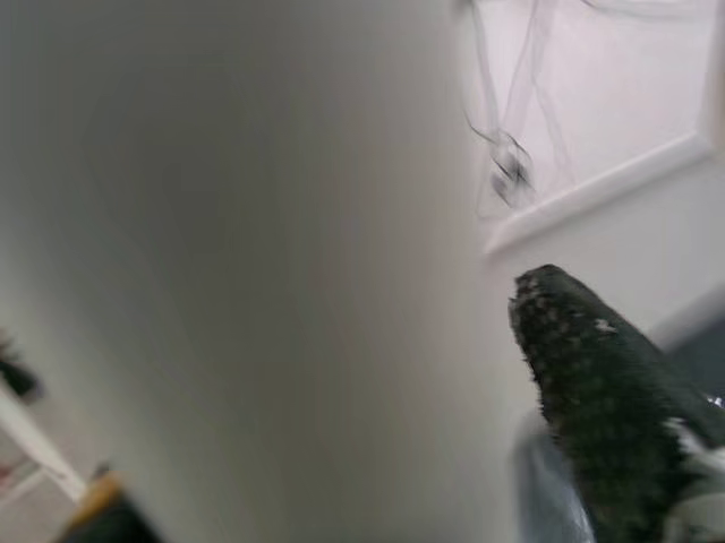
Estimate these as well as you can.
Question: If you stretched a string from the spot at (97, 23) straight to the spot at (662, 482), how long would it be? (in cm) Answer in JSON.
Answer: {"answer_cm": 11.8}

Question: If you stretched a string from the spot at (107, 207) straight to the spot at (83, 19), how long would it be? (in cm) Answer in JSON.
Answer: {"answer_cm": 3.4}

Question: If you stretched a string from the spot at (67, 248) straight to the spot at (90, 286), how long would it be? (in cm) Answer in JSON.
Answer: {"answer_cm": 0.9}

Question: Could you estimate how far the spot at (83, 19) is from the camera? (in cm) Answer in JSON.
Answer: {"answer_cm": 8.2}

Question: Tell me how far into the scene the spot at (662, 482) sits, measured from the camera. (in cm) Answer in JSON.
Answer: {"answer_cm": 6.3}

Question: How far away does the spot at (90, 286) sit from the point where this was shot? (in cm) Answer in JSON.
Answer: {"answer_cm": 9.3}

